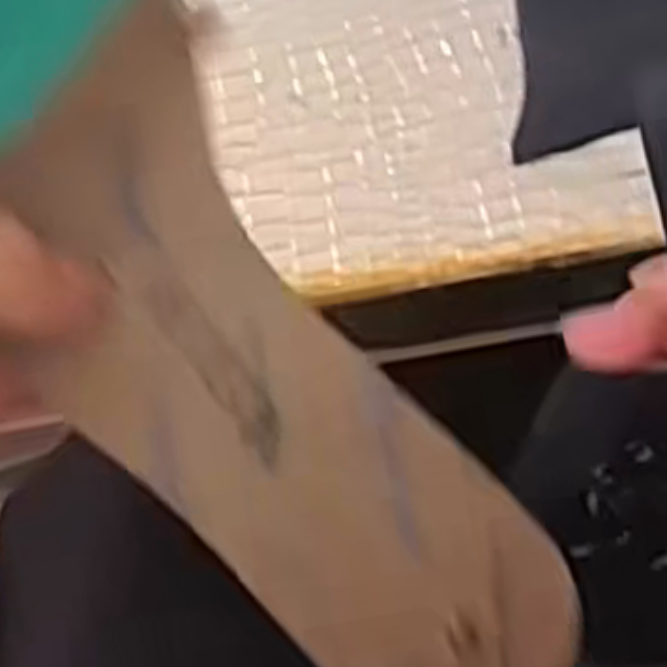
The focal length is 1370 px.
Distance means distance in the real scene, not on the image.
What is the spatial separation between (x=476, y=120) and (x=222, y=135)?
0.079 metres

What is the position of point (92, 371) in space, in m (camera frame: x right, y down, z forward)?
(-0.052, 0.008, 0.295)

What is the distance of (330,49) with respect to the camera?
425mm

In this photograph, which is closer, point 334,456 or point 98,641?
point 334,456

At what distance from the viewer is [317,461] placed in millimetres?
297

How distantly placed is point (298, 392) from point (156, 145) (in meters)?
0.062

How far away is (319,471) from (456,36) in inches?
7.18

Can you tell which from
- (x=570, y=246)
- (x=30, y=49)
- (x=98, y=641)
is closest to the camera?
(x=30, y=49)

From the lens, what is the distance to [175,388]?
0.295 meters

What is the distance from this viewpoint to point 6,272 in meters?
0.267

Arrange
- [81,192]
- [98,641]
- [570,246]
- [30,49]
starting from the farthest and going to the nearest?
[98,641] > [570,246] > [81,192] > [30,49]

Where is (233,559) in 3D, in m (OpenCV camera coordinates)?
(-0.021, 0.047, 0.291)

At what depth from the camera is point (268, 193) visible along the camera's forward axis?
408mm

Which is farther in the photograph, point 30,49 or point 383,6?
point 383,6

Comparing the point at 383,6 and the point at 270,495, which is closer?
the point at 270,495

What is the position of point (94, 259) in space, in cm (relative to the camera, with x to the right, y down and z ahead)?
(-5.2, -1.6, 29.7)

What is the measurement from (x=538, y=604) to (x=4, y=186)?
15.0cm

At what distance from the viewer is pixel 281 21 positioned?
1.399 ft

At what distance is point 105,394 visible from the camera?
0.966ft

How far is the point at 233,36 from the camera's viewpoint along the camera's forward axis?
0.423 metres

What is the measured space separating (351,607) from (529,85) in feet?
0.621

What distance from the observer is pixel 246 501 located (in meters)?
0.294

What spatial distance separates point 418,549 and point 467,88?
172 millimetres
